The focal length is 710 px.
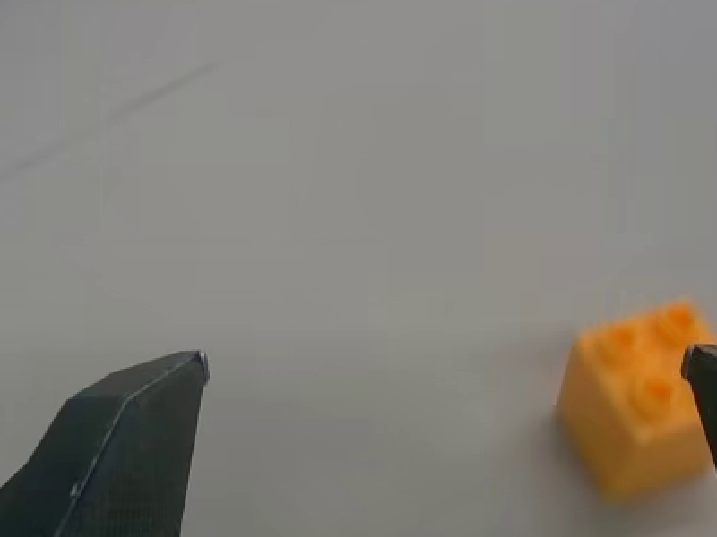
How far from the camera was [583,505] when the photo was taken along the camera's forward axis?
0.518 ft

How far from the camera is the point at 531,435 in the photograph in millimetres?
176

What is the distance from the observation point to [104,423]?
0.069m

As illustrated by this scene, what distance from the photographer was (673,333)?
0.528 feet

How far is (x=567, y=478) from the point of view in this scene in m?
0.165

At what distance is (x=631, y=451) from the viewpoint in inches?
5.70

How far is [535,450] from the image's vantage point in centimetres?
17.2

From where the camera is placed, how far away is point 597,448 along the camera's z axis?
0.161m
